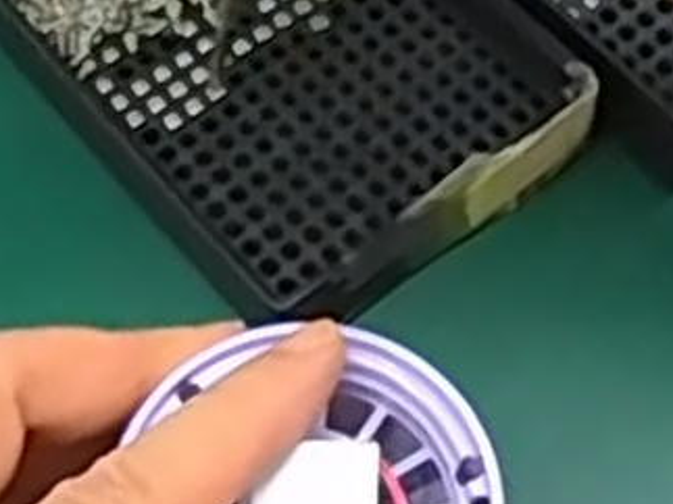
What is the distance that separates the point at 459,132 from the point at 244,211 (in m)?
0.05

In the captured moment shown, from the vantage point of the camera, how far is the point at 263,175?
323 millimetres

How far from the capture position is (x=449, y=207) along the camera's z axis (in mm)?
316

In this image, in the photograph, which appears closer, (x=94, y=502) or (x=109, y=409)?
(x=94, y=502)

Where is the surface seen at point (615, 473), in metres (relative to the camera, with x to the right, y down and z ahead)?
(0.056, 0.044, 0.308)

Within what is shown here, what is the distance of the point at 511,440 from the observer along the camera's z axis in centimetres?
30.9

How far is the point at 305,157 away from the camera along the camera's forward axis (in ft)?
1.07

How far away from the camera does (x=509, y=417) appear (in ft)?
1.02

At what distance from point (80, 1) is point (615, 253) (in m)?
0.13

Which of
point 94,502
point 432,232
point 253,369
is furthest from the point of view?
point 432,232

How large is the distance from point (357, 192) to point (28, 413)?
10.7 cm

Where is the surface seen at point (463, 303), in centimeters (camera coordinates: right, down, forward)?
(2.7, 1.1, 32.4)

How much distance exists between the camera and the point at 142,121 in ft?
1.08

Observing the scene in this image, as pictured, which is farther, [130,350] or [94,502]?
[130,350]

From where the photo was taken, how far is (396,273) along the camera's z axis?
31.6 centimetres

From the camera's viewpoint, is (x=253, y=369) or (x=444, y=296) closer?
(x=253, y=369)

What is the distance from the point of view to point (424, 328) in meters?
0.32

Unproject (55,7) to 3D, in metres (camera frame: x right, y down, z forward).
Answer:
(-0.064, -0.056, 0.340)

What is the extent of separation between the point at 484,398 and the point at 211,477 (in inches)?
4.07

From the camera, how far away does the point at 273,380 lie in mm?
236

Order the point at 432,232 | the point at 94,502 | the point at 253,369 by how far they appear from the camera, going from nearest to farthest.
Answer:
the point at 94,502 → the point at 253,369 → the point at 432,232

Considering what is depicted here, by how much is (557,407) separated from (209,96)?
0.10 metres

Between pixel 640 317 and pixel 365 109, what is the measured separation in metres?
0.07
